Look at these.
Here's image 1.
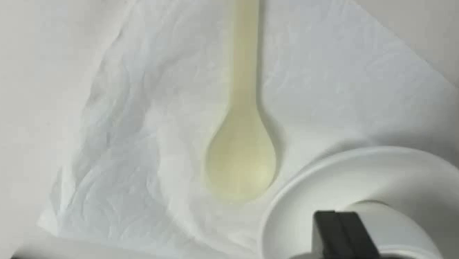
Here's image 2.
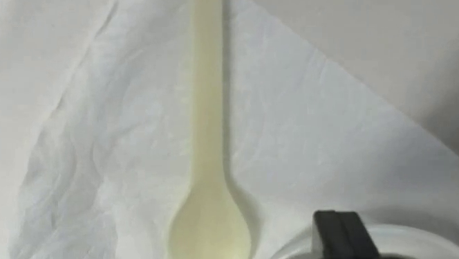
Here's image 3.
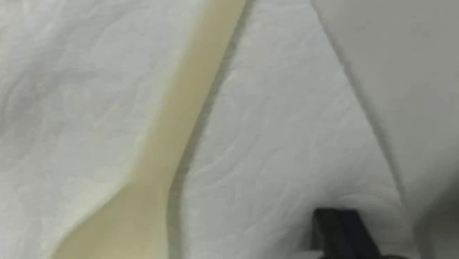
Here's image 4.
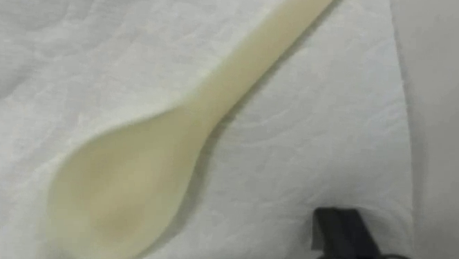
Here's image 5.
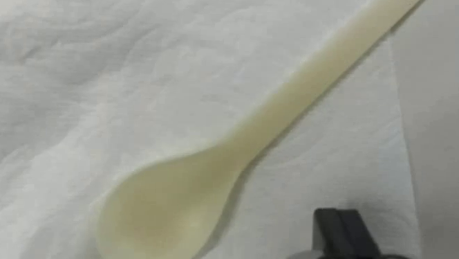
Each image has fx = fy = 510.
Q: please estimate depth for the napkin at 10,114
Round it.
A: 7 inches
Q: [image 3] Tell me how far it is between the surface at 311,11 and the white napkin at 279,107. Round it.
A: 1 inch
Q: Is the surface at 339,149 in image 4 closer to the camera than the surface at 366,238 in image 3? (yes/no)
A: No
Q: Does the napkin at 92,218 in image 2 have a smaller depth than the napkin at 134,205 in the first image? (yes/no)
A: Yes
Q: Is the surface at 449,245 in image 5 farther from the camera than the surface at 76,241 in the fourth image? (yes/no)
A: Yes
